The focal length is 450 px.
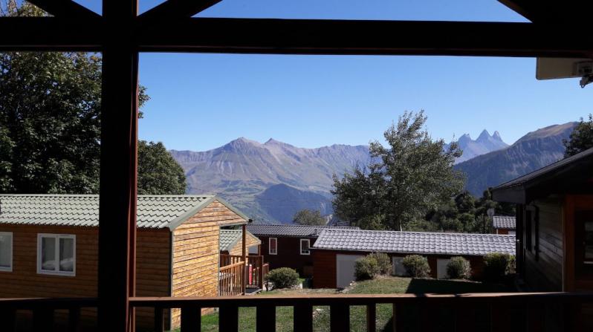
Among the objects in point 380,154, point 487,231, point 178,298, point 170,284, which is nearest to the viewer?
point 178,298

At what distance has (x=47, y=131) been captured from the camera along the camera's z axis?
18549 mm

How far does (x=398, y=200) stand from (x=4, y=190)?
75.2 feet

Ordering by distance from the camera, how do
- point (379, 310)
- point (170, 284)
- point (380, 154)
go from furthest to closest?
point (380, 154)
point (170, 284)
point (379, 310)

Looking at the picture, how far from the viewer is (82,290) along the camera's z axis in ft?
36.6

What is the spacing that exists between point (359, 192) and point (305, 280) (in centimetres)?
755

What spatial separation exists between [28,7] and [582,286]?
858 inches

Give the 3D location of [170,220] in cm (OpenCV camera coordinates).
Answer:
(-304, 131, 1097)

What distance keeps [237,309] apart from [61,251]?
10.7 m

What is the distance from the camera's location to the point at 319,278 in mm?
20074

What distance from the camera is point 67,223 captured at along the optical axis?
11.3m

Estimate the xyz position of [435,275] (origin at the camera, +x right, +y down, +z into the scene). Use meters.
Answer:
(5.45, 4.27, 17.75)

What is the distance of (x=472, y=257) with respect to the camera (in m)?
17.5

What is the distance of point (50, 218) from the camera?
1164 centimetres

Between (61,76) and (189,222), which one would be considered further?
(61,76)

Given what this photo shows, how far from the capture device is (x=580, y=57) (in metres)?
2.80

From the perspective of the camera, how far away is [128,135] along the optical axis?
2.49 metres

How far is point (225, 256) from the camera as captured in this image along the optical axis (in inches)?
633

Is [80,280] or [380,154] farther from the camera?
[380,154]

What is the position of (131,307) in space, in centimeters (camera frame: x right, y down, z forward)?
(-91, 79, 252)

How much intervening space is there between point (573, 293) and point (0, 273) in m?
13.6

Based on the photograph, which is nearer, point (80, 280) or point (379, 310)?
point (379, 310)

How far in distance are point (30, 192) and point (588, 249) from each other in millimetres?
19241
